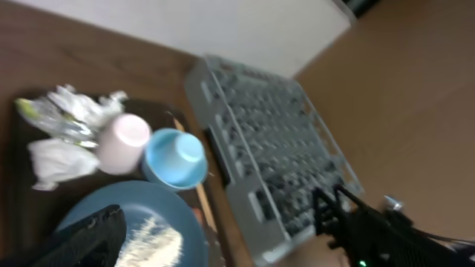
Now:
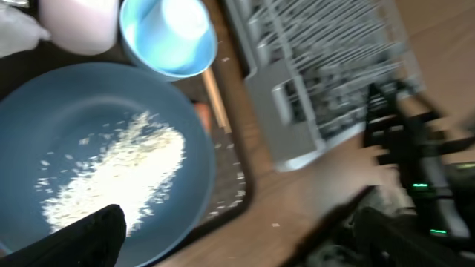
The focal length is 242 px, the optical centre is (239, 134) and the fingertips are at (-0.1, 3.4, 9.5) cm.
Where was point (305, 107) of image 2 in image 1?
[273, 206]
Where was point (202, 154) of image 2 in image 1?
[197, 249]
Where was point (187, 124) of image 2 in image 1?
[185, 225]
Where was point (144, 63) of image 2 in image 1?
[158, 179]
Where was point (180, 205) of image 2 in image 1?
out of view
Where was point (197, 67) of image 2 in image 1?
[194, 181]
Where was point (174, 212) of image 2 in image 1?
out of view
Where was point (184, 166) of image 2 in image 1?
[180, 260]
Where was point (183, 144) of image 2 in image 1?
[180, 241]
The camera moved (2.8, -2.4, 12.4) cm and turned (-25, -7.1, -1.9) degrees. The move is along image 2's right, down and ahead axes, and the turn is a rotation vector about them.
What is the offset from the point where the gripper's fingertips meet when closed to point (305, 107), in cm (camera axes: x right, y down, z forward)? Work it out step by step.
In image 1: (273, 206)
Lens distortion: small
With the camera's turn undone = (273, 206) rotated by (25, 7.1, 1.9) degrees = (302, 100)
Shift in y = 100 − 107 = -7 px, too small to triangulate
Depth ≈ 33.8 cm
Right of the camera = (x − centre x) × depth ÷ focal length = (305 − 239) × 33.8 ÷ 242 = 9.2 cm
Down from the camera = (y − centre y) × depth ÷ focal length = (107 − 134) × 33.8 ÷ 242 = -3.8 cm
From the fingertips = (right, down, depth) − fingertips = (9.2, -3.8, 33.8) − (-0.1, 3.4, 9.5) = (9.3, -7.2, 24.3) cm
Between the fingers? no
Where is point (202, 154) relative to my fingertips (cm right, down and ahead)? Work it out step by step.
In image 1: (197, 249)
Lens distortion: small
With the camera's turn undone = (197, 249) rotated by (25, 7.1, 1.9) degrees = (229, 134)
Shift in x = 229 − 202 = 27 px
Pixels from centre = 229 − 239 = -10 px
Depth = (focal length × move right − pixels from centre × move ahead) ÷ shift = (242 × 2.8 − (-10) × 12.4) ÷ 27 = (677.6 − (-124)) ÷ 27 = 801.6 ÷ 27 = 29.7 cm
Right of the camera = (x − centre x) × depth ÷ focal length = (202 − 239) × 29.7 ÷ 242 = -4.5 cm
Down from the camera = (y − centre y) × depth ÷ focal length = (154 − 134) × 29.7 ÷ 242 = 2.5 cm
From the fingertips = (right, down, depth) − fingertips = (-4.5, 2.5, 29.7) − (-0.1, 3.4, 9.5) = (-4.4, -0.9, 20.2) cm
Between the fingers? no
